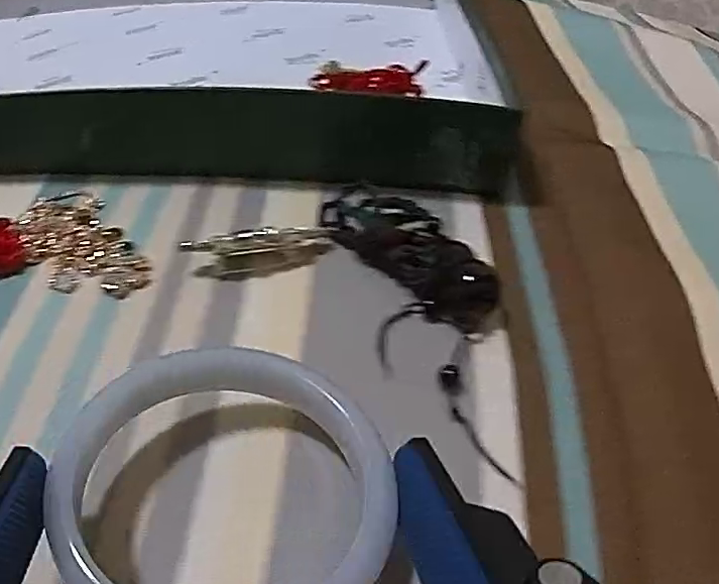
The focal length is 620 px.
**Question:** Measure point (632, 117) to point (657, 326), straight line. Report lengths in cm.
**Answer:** About 15 cm, straight-line.

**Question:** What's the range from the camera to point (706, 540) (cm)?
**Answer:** Around 13 cm.

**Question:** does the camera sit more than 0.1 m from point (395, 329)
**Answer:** yep

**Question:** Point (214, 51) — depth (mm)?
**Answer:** 301 mm from the camera.

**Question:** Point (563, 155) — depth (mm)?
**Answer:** Depth: 248 mm.

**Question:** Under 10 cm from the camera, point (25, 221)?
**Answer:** nope

